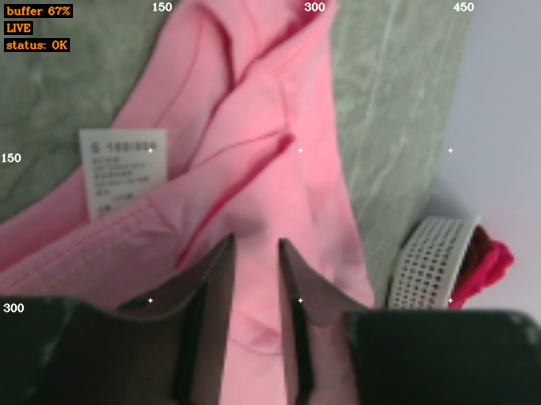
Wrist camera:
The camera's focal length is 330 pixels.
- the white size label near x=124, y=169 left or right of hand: left
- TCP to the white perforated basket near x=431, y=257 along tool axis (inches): 6.7
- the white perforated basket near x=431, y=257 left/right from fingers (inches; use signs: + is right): 9.6
